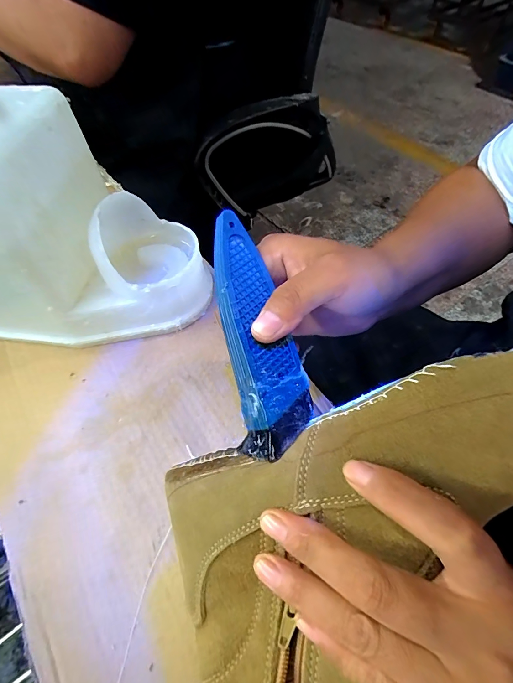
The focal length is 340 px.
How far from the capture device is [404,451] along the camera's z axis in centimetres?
14.4

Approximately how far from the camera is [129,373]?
29.7cm

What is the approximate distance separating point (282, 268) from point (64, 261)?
177 mm

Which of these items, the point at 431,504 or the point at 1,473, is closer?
the point at 431,504

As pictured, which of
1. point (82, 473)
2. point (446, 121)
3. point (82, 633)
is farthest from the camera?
point (446, 121)

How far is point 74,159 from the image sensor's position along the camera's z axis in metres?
0.260

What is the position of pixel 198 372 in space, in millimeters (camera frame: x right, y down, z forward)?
(-50, 27, 295)

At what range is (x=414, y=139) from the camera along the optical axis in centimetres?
186.4

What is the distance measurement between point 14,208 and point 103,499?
0.204 meters

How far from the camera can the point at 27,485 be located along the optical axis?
248 mm

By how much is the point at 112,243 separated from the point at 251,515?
0.256m

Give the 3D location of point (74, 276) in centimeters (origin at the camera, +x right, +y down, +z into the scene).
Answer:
(-14.7, -5.3, 27.7)

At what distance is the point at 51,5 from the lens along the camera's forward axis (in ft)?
1.271

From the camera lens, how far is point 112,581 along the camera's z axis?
0.218m

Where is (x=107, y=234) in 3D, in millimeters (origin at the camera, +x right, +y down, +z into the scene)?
(-129, -93, 297)

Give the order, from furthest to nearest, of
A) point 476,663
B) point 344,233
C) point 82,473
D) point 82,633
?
point 344,233, point 82,473, point 82,633, point 476,663

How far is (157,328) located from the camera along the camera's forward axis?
1.007 ft

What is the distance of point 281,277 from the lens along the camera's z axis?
0.680 feet

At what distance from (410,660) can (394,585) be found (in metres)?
0.028

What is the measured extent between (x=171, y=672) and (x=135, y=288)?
0.248 meters

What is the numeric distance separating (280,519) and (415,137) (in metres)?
2.282

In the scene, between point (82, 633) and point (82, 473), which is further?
point (82, 473)
